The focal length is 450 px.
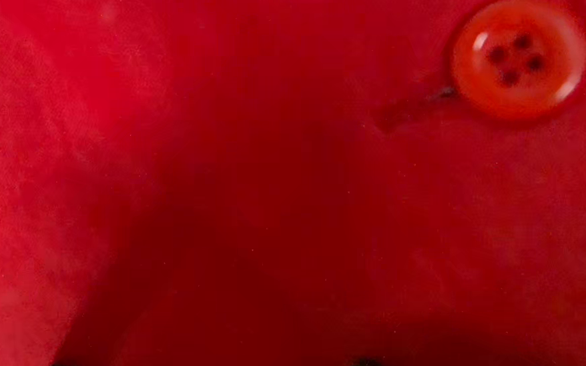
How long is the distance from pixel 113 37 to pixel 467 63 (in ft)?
0.23

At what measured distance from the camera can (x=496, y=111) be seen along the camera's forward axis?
9.0 cm

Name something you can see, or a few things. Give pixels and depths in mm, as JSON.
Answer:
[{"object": "red button", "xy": [518, 58], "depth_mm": 86}]

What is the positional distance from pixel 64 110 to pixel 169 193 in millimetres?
30

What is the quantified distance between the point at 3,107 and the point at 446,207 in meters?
0.10

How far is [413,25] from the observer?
89 mm

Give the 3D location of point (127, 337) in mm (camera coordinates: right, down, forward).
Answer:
(-38, 32, 100)

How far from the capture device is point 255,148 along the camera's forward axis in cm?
9.7

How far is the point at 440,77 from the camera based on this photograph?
9.0cm

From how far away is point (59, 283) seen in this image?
0.323 ft

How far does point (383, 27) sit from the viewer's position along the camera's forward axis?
0.297 ft

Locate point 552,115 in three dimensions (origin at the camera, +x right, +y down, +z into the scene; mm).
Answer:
(45, -12, 88)

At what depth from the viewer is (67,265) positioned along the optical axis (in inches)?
3.87

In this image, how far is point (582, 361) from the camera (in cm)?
9.7

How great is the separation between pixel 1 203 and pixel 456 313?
10.0 centimetres
